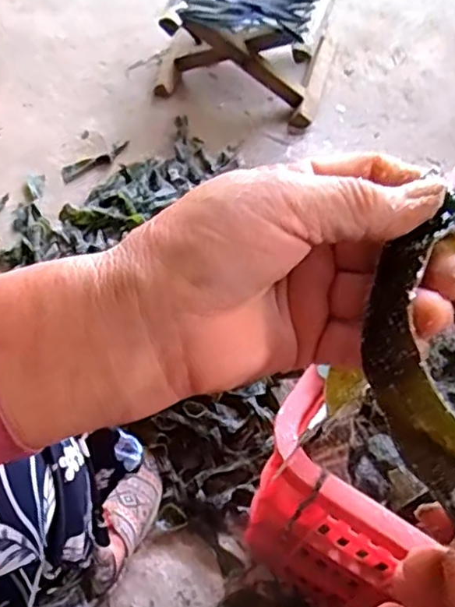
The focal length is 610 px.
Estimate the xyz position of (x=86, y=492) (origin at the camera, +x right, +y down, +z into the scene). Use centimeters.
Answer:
(-8.8, 11.9, 36.5)

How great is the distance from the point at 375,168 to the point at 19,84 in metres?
0.909

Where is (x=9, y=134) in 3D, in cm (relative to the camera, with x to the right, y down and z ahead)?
(-34.1, -25.9, 97.4)

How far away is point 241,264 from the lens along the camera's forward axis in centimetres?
19.5

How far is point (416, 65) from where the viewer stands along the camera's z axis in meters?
1.171

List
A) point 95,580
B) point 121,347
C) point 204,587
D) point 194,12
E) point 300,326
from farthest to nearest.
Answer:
point 194,12 > point 204,587 > point 95,580 > point 300,326 > point 121,347

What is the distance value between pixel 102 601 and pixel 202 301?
1.504 ft

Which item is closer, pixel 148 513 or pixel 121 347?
pixel 121 347

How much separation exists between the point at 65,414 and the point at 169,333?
4.7 centimetres

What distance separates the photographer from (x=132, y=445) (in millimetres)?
557

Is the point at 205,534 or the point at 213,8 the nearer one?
the point at 205,534

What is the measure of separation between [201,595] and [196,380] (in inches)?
18.95

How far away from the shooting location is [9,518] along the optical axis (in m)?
0.278

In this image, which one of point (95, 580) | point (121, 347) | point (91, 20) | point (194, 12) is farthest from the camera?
point (91, 20)

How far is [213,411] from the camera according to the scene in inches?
26.22

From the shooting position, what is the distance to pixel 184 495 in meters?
0.649

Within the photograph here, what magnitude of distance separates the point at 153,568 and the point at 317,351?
47.4 centimetres

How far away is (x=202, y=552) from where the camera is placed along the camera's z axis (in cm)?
63.6

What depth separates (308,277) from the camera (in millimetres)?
235

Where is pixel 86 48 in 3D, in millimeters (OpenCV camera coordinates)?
(-243, -426, 1099)

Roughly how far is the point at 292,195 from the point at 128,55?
1.008 m

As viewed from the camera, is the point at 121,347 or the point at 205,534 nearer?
the point at 121,347

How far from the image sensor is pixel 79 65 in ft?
3.527
